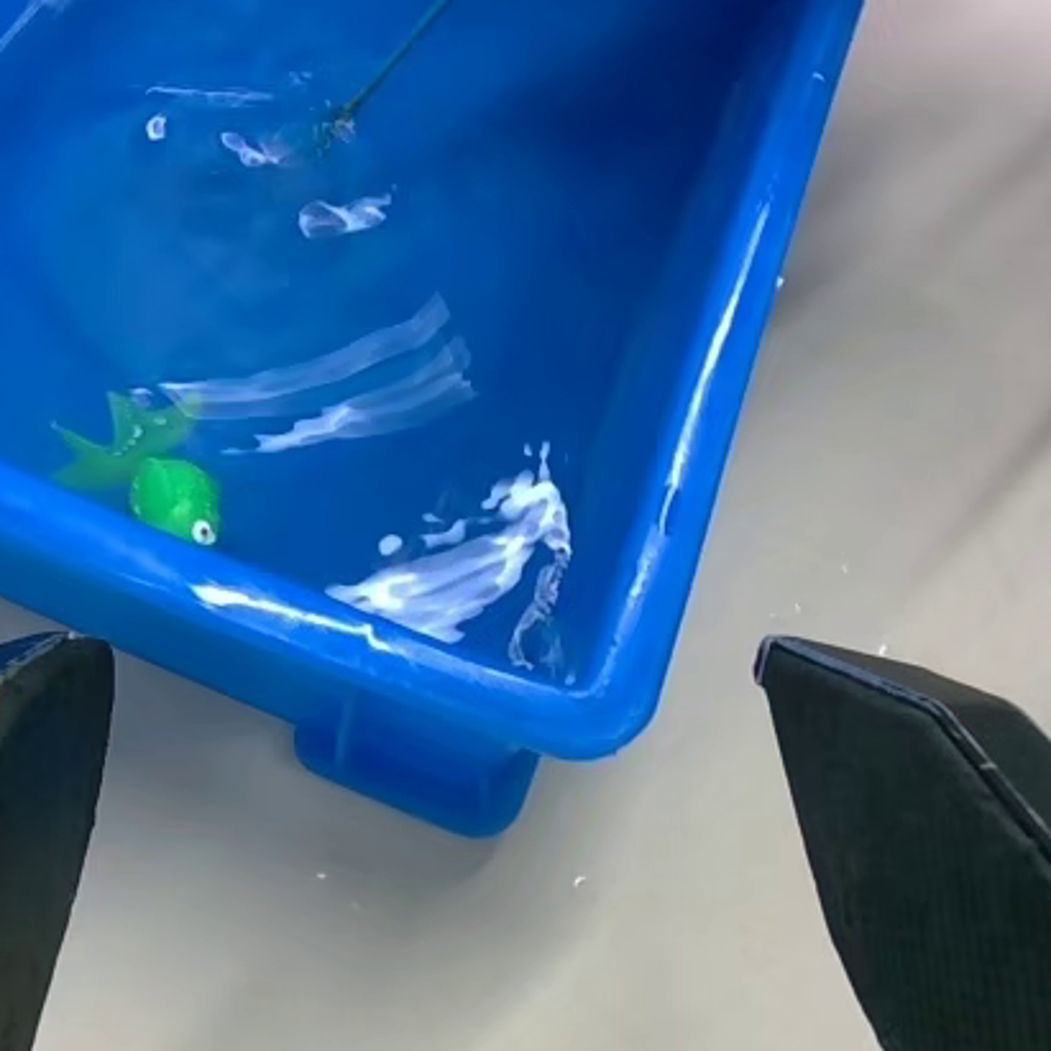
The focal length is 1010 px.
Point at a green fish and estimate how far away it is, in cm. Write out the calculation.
Position in the image: (162, 479)
Edges: (133, 478), (218, 513)
Apparent span = sqrt((218 - 133)^2 + (513 - 478)^2) = 92 px
Physical span: about 1.9 cm
Depth = focal length * physical span / apparent span = 1010 * 1.9 / 92 = 20.9 cm
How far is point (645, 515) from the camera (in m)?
0.142
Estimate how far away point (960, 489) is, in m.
0.266
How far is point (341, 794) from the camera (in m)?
0.208
